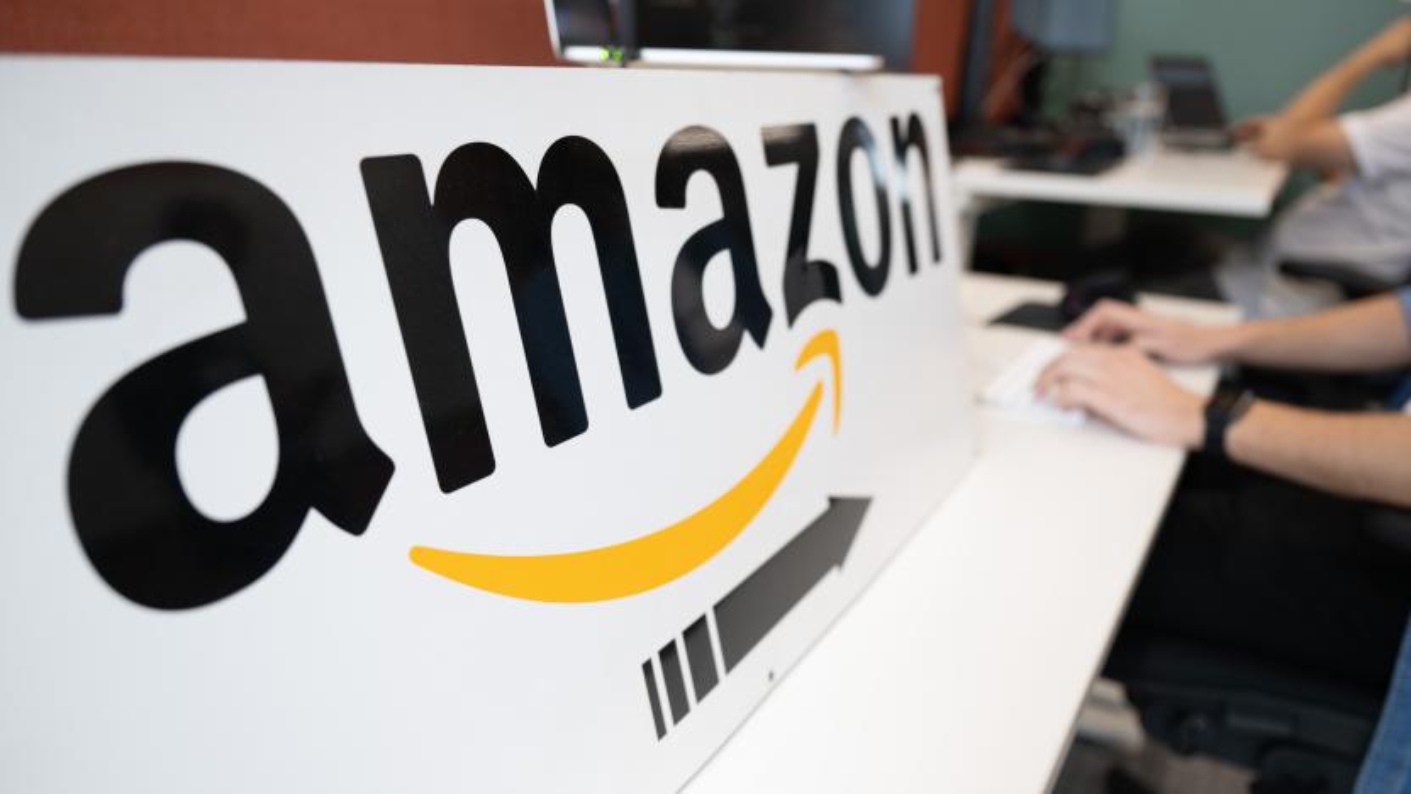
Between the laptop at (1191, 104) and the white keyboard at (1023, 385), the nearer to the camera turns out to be the white keyboard.
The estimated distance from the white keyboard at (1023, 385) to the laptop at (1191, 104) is 1.759 m.
